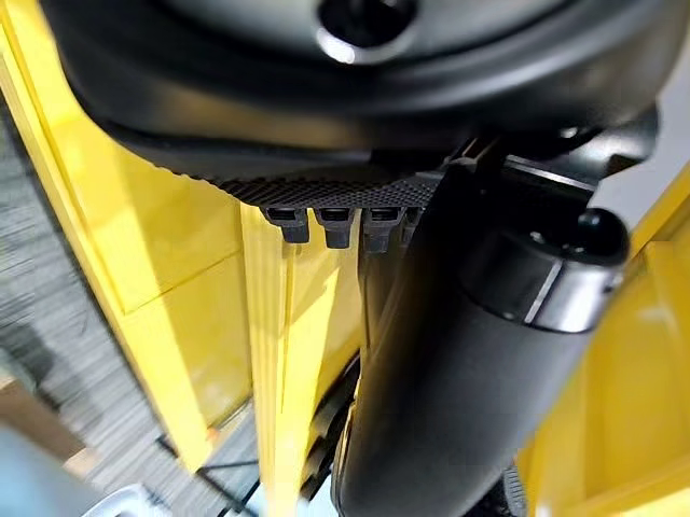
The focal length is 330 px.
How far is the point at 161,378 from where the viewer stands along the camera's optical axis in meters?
0.840

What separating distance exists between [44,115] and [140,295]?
0.363 meters

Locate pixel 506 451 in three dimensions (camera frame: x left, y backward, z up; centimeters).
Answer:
(-2.9, -6.6, -3.6)

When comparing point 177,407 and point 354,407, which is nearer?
point 354,407

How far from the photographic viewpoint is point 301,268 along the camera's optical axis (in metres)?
0.327

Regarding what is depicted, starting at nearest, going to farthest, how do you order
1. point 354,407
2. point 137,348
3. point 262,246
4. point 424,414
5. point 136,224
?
point 424,414 < point 354,407 < point 262,246 < point 136,224 < point 137,348

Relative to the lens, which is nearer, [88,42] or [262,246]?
[88,42]

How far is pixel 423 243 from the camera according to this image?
0.060 meters

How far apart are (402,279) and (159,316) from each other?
0.823m

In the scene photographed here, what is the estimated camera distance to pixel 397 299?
0.221 feet

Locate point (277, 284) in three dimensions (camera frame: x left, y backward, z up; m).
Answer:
(0.080, -0.313, -0.012)

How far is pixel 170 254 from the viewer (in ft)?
2.260

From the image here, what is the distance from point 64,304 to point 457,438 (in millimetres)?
990

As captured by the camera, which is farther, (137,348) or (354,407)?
(137,348)

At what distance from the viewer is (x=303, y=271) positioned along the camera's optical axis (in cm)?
33.5

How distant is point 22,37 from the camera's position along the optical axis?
360mm

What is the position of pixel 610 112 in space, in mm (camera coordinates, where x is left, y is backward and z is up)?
(-35, -45, 22)

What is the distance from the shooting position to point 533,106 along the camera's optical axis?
45mm

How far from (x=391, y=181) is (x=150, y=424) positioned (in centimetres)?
151.3

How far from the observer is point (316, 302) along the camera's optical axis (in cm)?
41.2

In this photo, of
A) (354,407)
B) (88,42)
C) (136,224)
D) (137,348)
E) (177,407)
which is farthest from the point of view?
(177,407)

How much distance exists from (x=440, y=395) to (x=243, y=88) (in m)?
0.061

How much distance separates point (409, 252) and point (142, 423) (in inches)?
58.10
